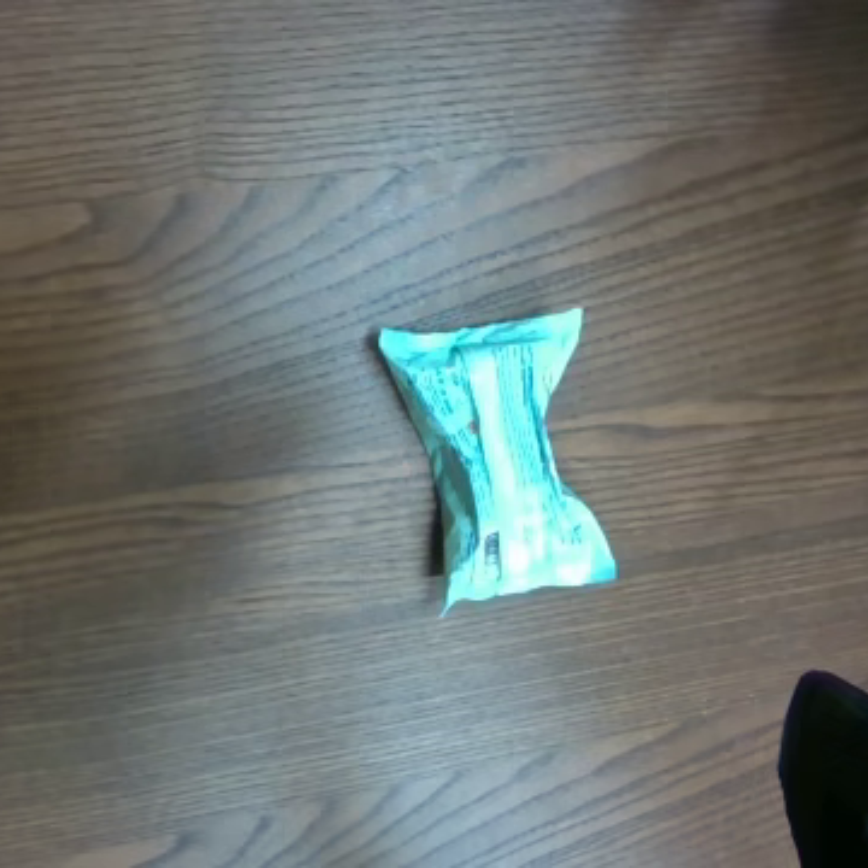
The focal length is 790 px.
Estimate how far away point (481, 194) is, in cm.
34.2
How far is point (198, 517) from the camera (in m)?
0.34
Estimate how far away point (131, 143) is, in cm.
31.8
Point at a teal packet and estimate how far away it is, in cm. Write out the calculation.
Location: (473, 374)
Edges: (480, 328), (515, 591)
Size in the image = sqrt((515 - 480)^2 + (591 - 328)^2) = 265 px
Actual size: about 11.7 cm
Distance from the camera = focal length * actual size / size in the image = 790 * 11.7 / 265 = 34.9 cm
